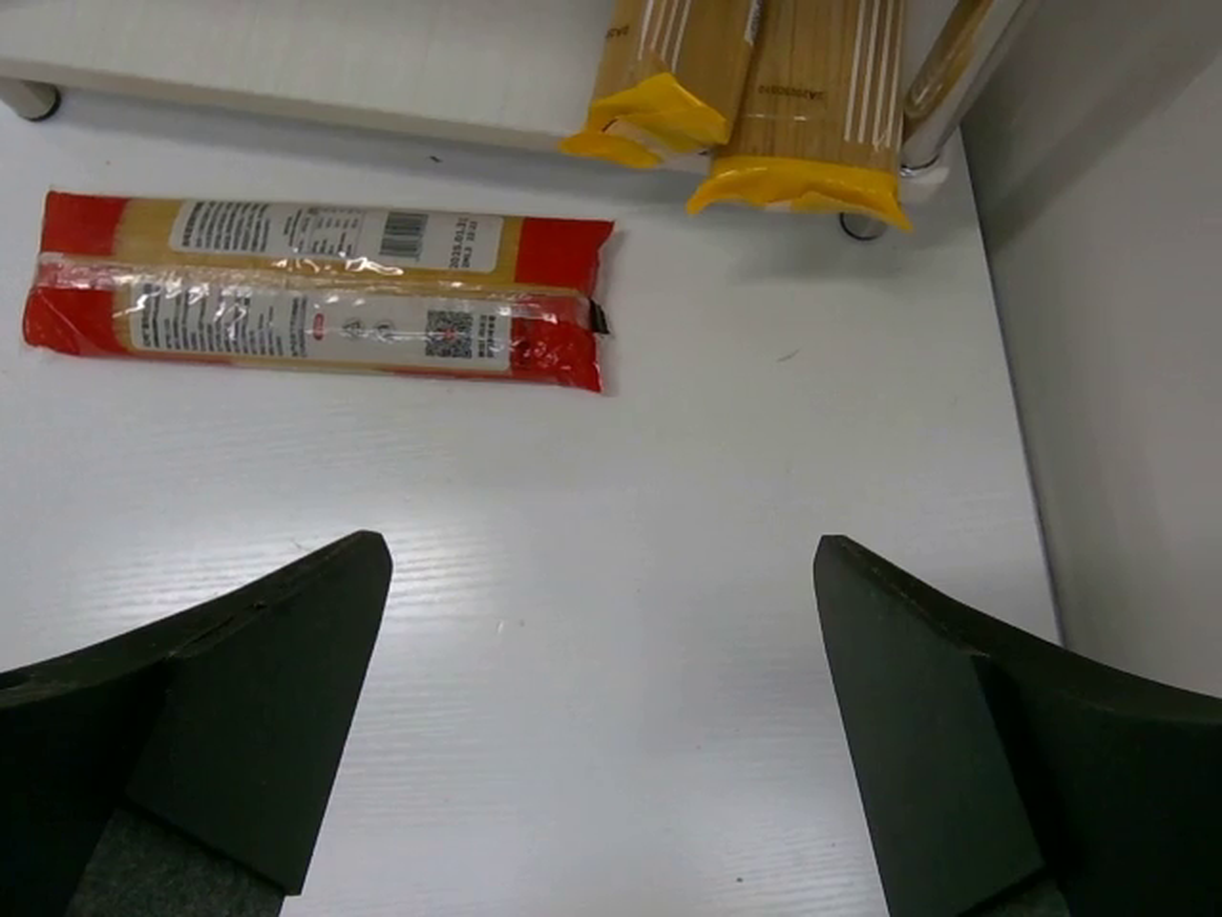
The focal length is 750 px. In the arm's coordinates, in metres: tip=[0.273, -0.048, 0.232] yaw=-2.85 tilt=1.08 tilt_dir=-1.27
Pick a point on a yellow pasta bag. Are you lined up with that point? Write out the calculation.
Yellow pasta bag: pixel (676, 56)
Spot straight below the gripper: (625, 586)
Gap right in the image ≈ 0.021 m
Gap up in the image ≈ 0.193 m
Image right, in the arm's axes = (cos(yaw), sin(yaw)) = (cos(-2.85), sin(-2.85)) = (-0.958, -0.287)
Image up, in the arm's axes = (-sin(yaw), cos(yaw)) = (0.287, -0.958)
Move = gap right × image right + gap up × image up = 0.021 × (-0.958, -0.287) + 0.193 × (0.287, -0.958) = (0.035, -0.191) m
New position = tip + move = (0.273, -0.048) + (0.035, -0.191) = (0.308, -0.239) m
Length of the move = √(0.035² + (-0.191)²) = 0.194 m
Lined up (within 0.02 m)? 0.194 ≥ 0.02, so no
